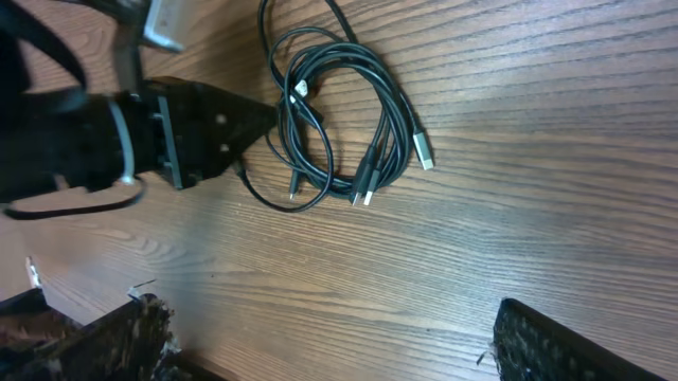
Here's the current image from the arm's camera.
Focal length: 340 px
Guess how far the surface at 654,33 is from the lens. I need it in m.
0.183
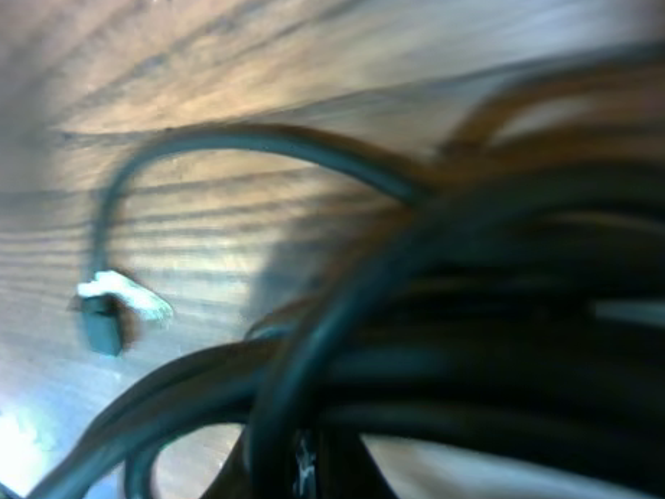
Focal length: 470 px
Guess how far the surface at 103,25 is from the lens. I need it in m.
0.079
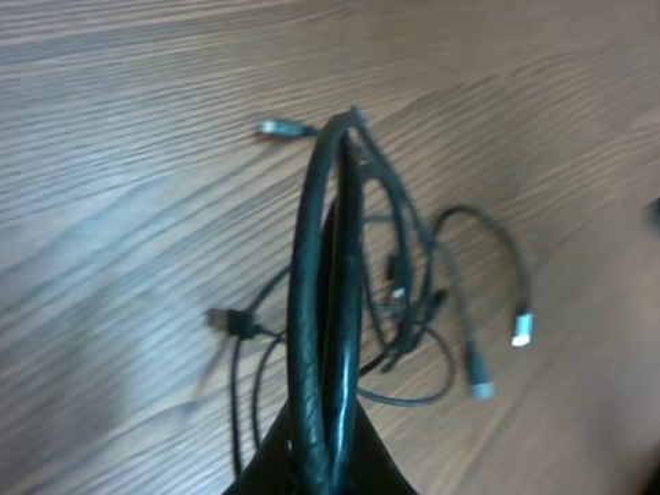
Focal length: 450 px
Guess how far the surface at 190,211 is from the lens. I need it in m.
0.277
